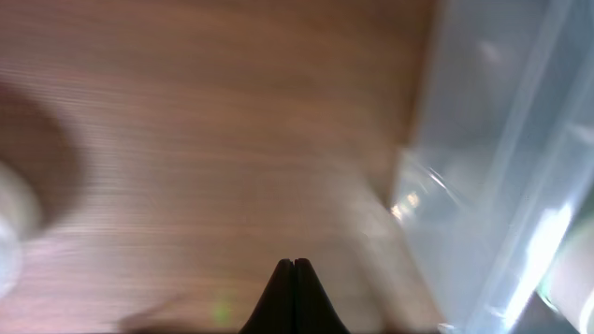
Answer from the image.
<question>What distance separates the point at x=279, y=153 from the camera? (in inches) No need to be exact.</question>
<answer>Close to 9 in.</answer>
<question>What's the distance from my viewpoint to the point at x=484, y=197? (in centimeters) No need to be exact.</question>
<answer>27 cm.</answer>
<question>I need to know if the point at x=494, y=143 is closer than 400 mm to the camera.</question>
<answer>yes</answer>
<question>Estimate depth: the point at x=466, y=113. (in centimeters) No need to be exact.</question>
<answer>The point at x=466, y=113 sits about 23 cm away.</answer>
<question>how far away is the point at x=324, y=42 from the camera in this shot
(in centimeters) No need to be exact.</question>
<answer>The point at x=324, y=42 sits about 20 cm away.</answer>
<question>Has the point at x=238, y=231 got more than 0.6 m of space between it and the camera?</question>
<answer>no</answer>
